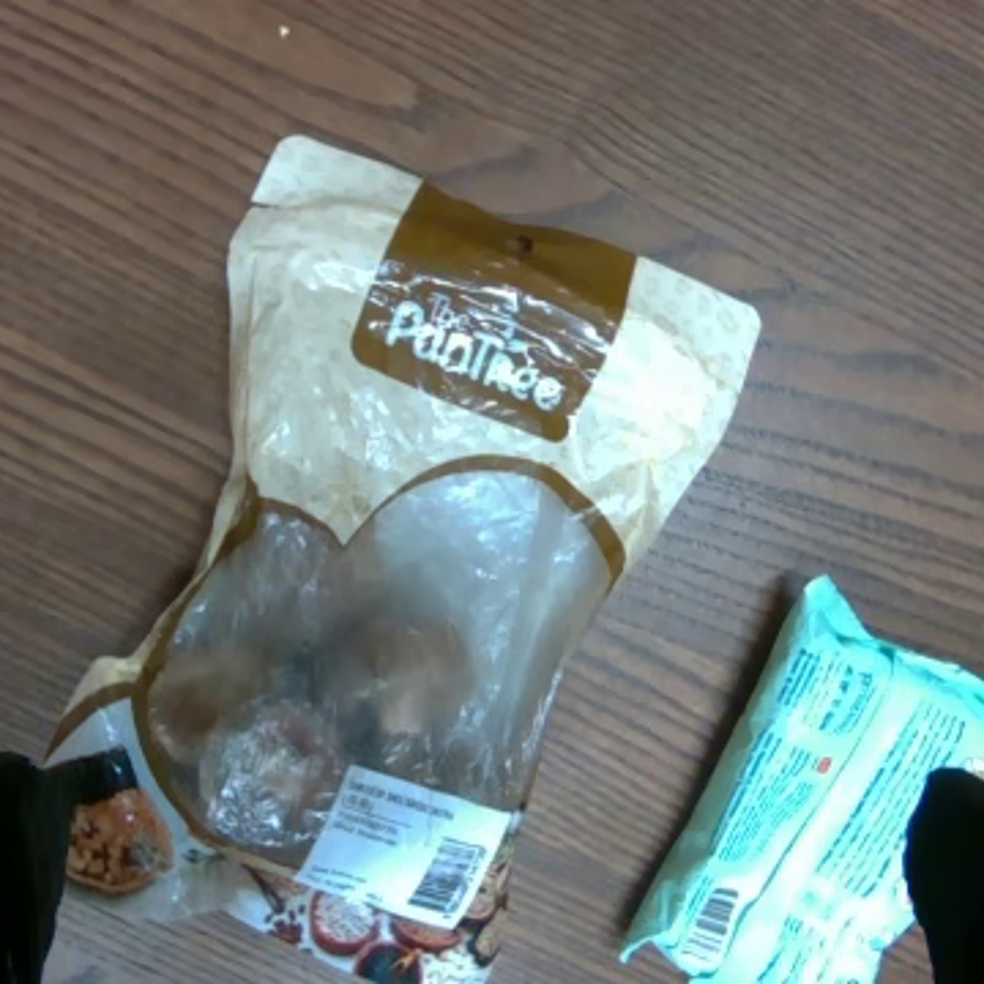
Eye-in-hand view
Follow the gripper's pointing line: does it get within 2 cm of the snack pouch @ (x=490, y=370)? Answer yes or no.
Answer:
Yes
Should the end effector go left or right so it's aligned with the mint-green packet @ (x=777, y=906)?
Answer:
Right.
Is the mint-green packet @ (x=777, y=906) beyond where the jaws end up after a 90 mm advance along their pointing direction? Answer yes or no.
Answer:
Yes
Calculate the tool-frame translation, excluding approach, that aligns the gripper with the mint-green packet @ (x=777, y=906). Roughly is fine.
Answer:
The gripper should go 9 cm right and 15 cm down.
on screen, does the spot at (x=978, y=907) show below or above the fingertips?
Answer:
In the picture, the spot at (x=978, y=907) is below the fingertips.
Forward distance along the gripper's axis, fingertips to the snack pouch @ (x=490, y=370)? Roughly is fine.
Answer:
17 cm along the approach axis.
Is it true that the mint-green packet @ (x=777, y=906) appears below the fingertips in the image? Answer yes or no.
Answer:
Yes.
